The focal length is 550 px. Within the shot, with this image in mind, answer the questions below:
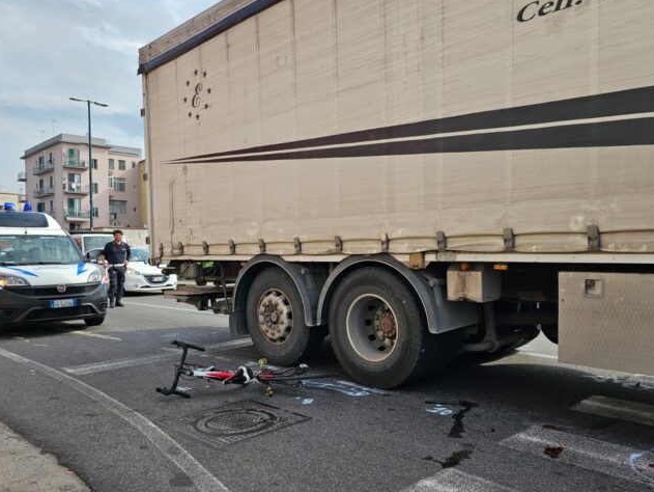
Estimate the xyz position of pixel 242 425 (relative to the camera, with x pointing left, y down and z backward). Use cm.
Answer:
(71, 149, -461)

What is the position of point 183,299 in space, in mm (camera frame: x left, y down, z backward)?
(2114, 792, -8259)

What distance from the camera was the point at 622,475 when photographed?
3.44 m

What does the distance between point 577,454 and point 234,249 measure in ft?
15.4

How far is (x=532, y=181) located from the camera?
14.2 ft

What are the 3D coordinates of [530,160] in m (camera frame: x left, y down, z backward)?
(-1.61, -0.68, -4.36)

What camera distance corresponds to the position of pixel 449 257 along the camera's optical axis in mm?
4907

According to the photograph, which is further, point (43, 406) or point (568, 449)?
point (43, 406)

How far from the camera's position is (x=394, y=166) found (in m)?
5.32

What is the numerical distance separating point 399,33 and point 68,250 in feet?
26.7

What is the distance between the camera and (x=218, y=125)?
24.1 ft

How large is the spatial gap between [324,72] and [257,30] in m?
1.36

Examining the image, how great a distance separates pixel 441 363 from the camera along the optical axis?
18.3 ft

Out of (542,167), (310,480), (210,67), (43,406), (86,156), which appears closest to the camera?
(310,480)

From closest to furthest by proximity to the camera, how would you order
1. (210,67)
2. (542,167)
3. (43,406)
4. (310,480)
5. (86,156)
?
(310,480) < (542,167) < (43,406) < (210,67) < (86,156)

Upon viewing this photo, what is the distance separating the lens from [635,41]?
12.6 feet

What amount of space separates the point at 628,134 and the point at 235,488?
140 inches

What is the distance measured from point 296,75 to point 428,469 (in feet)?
14.4

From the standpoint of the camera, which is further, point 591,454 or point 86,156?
point 86,156

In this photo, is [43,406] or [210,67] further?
[210,67]

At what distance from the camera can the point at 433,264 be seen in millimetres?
5236

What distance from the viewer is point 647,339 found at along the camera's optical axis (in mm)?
3774

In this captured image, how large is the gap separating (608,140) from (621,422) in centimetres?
229
